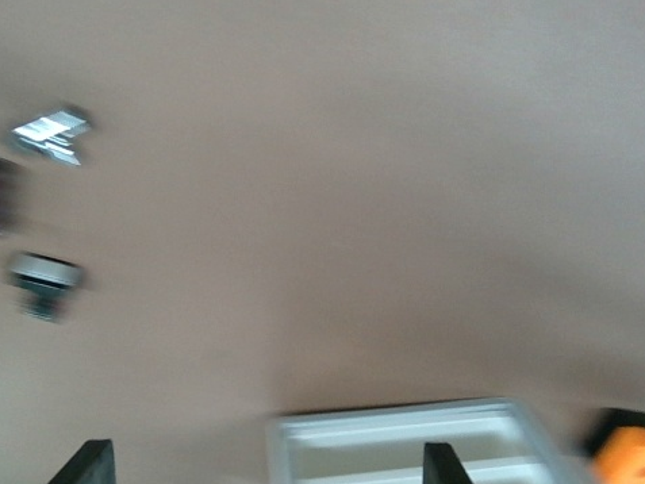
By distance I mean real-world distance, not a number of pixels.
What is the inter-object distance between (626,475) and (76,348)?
0.64 m

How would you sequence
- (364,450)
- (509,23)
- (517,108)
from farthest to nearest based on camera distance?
(364,450) → (517,108) → (509,23)

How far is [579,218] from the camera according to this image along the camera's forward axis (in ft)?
1.69

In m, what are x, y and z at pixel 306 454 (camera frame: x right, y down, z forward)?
(-0.018, 0.234, 0.561)

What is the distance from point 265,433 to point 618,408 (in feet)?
1.44

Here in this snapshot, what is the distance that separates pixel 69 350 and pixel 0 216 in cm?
15.9

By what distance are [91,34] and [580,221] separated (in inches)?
18.13

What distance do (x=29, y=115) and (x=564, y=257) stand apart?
0.50 metres

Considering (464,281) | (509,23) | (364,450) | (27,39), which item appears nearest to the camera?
(27,39)

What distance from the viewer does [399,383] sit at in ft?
1.92

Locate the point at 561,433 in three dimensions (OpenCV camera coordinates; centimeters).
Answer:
(30.3, 24.3, 65.9)

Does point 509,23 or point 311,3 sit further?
point 509,23

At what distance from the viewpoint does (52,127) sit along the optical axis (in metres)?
0.40

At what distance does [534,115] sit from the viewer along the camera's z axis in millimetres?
463

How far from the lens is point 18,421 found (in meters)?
0.54

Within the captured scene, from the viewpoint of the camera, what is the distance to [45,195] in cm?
43.6

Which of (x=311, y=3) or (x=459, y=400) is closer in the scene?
(x=311, y=3)

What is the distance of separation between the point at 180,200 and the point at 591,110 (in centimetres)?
36.5

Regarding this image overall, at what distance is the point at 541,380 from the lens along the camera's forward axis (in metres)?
0.61

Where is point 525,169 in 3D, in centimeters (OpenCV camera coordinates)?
(18.3, -6.5, 48.5)

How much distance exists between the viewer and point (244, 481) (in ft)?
2.06

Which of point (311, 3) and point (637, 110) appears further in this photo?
point (637, 110)

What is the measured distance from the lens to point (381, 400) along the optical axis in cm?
59.5
